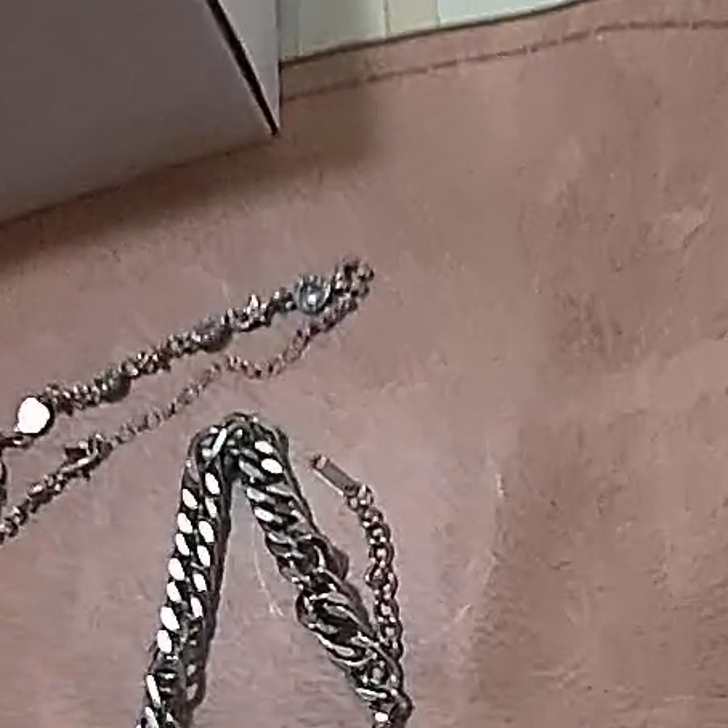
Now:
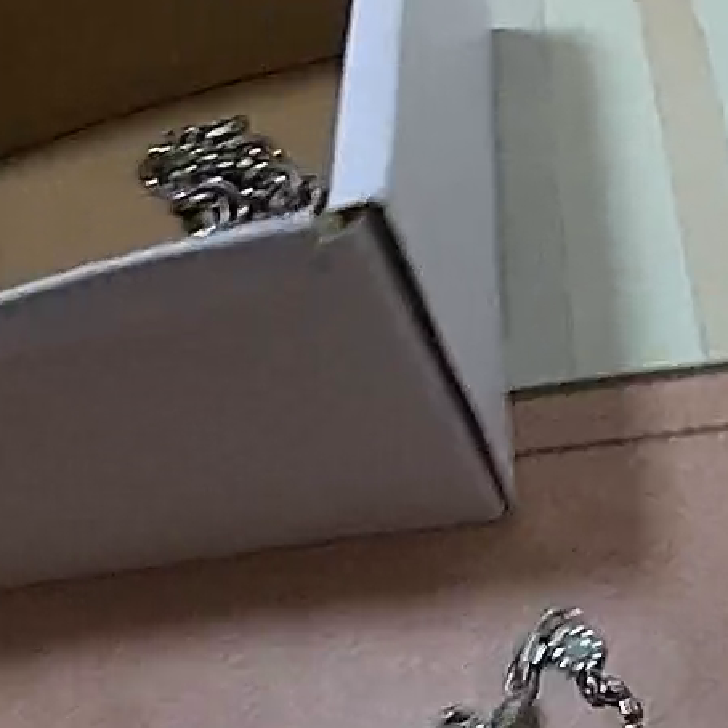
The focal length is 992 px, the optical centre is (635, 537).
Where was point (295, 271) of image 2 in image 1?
out of view
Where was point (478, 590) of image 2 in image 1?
[246, 192]
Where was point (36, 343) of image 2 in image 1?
out of view
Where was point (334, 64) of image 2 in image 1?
out of view
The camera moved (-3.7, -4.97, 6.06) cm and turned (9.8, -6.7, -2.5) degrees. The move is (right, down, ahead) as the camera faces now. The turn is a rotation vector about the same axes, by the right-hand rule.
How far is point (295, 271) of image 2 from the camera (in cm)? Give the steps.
Same point in image 1: out of view, so can't triangulate
Depth ≈ 8.8 cm
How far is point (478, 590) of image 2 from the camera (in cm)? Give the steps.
Same point in image 1: (246, 192)
Lens distortion: too large to triangulate
Depth ≈ 14.4 cm
